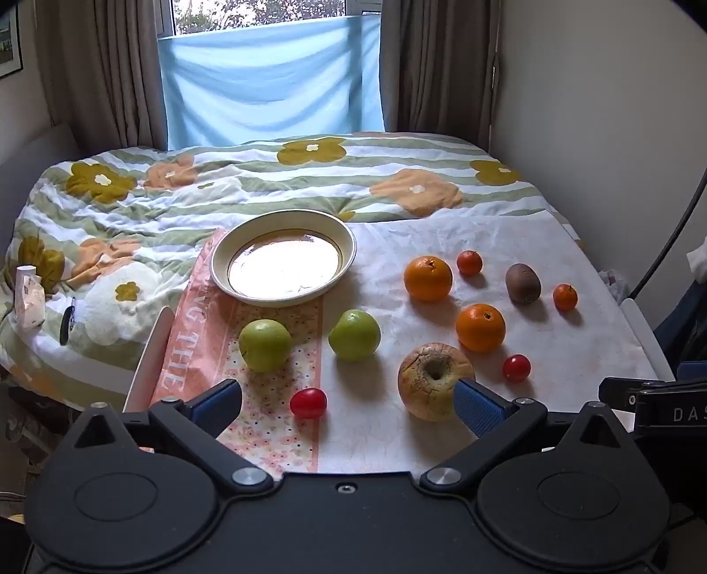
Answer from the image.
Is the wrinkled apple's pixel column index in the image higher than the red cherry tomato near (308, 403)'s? Yes
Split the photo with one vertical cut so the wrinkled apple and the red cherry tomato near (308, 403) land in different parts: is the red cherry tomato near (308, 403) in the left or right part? Left
